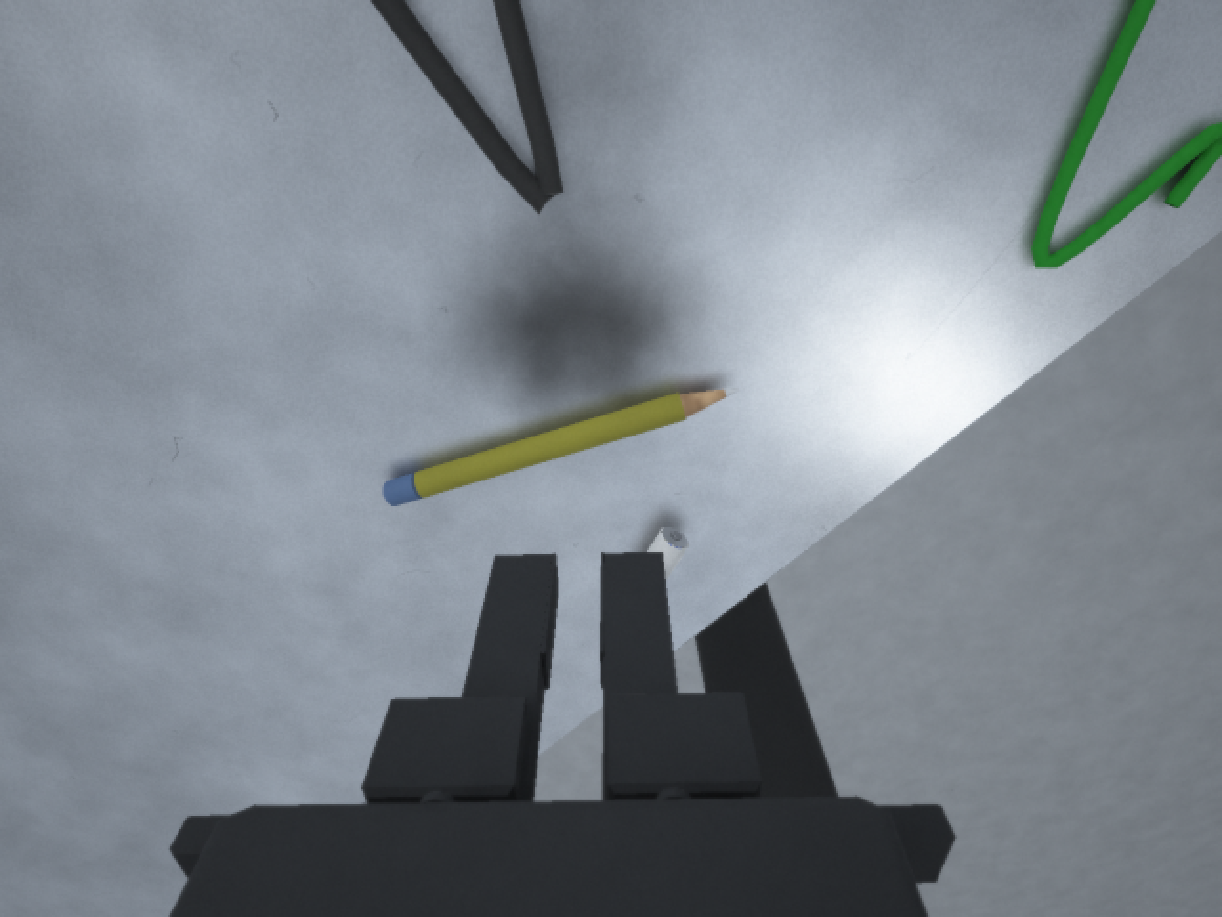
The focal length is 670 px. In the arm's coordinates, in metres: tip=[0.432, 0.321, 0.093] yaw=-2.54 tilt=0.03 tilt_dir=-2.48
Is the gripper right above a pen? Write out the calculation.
Pen: at (550, 446)
Where the gripper would land: (581, 466)
Offset right in the picture ≈ -0.009 m
Offset up in the picture ≈ 0.012 m
Picture right, in the arm's axes = (cos(yaw), sin(yaw)) = (cos(-2.54), sin(-2.54)) = (-0.824, -0.566)
Picture up, in the arm's axes = (-sin(yaw), cos(yaw)) = (0.566, -0.824)
Move = offset right × picture right + offset up × picture up = -0.009 × (-0.824, -0.566) + 0.012 × (0.566, -0.824) = (0.014, -0.005) m
New position = tip + move = (0.432, 0.321) + (0.014, -0.005) = (0.446, 0.316) m
Length of the move = √(0.014² + (-0.005)²) = 0.015 m
Lined up (within 0.02 m)? 0.015 < 0.02, so yes
